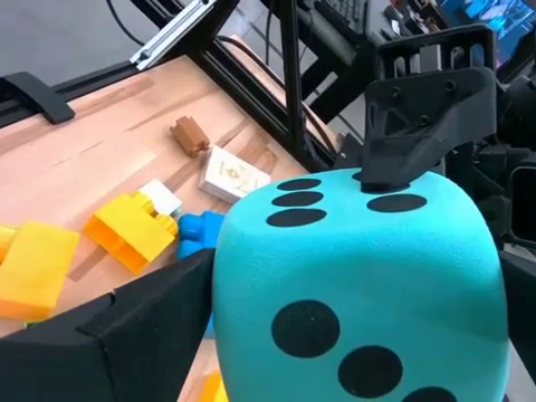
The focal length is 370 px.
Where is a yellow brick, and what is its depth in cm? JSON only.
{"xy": [24, 292], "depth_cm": 24.9}
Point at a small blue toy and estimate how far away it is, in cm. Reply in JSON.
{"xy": [200, 227], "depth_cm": 38.3}
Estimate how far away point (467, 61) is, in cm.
17.7
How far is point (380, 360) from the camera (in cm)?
8.6
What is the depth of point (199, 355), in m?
0.339
